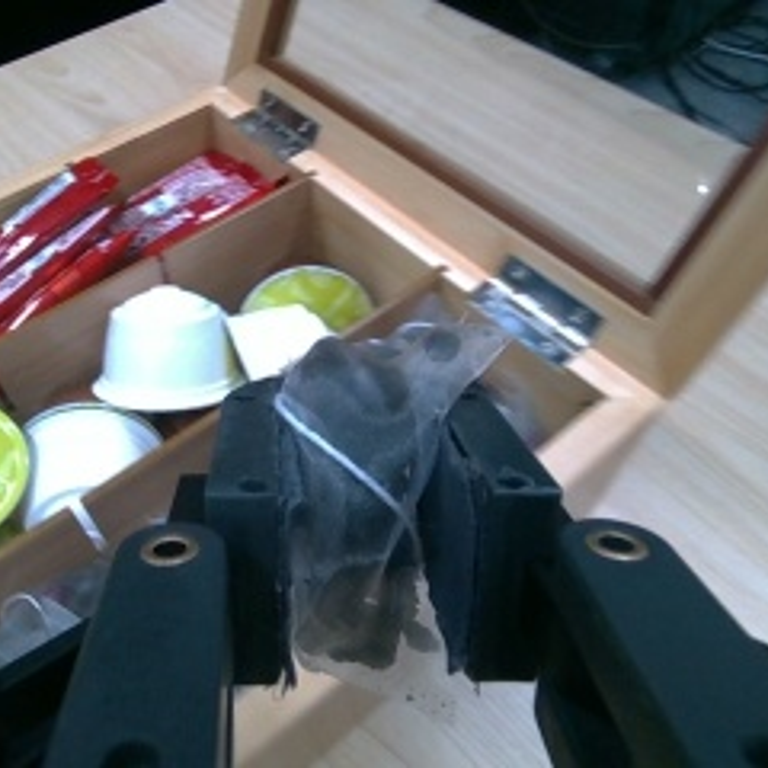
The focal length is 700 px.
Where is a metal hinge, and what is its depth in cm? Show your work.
Location: (523, 302)
Edge pixels: (491, 279), (585, 346)
Apparent size = sqrt((585 - 491)**2 + (346 - 279)**2) = 115 px
Physical size ~ 3.7 cm
Depth = focal length * physical size / apparent size = 700 * 3.7 / 115 = 22.5 cm
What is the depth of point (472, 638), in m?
0.079
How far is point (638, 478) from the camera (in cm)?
26.6
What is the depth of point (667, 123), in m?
0.400
